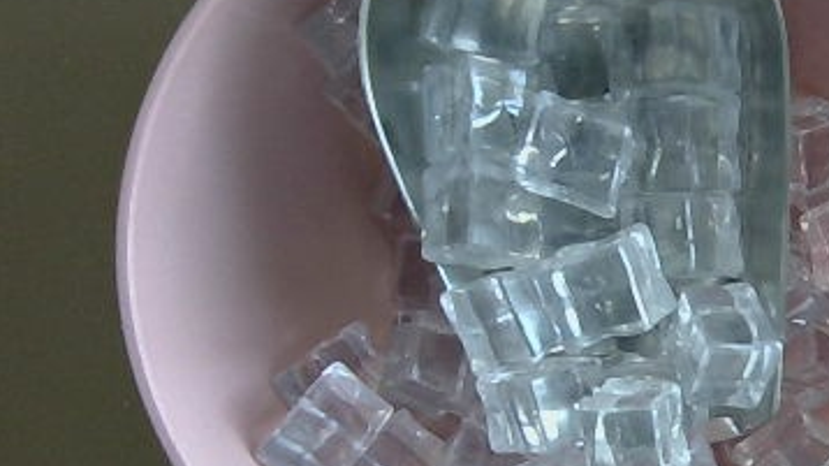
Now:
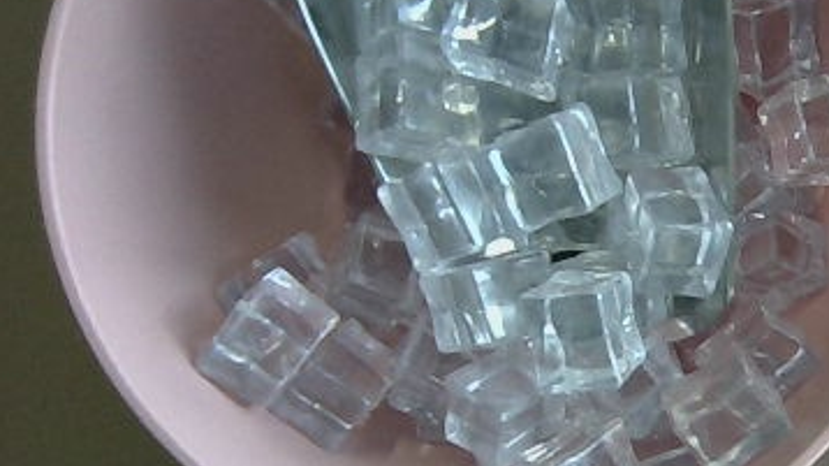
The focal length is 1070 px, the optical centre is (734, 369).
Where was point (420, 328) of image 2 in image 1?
[470, 421]
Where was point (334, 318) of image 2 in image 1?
[388, 411]
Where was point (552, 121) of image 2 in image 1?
[615, 246]
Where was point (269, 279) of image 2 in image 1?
[329, 373]
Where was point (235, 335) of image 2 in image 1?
[294, 426]
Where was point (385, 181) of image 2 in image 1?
[448, 289]
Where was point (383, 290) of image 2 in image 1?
[435, 385]
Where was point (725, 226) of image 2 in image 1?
[775, 346]
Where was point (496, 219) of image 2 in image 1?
[555, 330]
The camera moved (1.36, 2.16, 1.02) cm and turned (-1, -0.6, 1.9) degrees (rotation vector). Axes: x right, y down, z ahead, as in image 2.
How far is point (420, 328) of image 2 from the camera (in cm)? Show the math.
Same point in image 1: (470, 421)
Lens distortion: small
Without the rotation = (470, 421) rotated by (1, 0.6, -1.9) degrees = (484, 411)
Shift in y = 411 - 328 = 83 px
Pixels from centre = 411 - 369 = 42 px
Depth = (focal length * move down - pixels from centre * move ahead) / shift = (1070 * 2.16 - 42 * 1.02) / 83 = (2311.2 - 42.84) / 83 = 2268.36 / 83 = 27.3 cm
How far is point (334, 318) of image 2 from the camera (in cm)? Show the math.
Same point in image 1: (388, 411)
Lens distortion: small
Without the rotation = (388, 411) rotated by (1, 0.6, -1.9) degrees = (402, 403)
Shift in y = 403 - 318 = 85 px
Pixels from centre = 403 - 369 = 34 px
Depth = (focal length * move down - pixels from centre * move ahead) / shift = (1070 * 2.16 - 34 * 1.02) / 85 = (2311.2 - 34.68) / 85 = 2276.52 / 85 = 26.8 cm
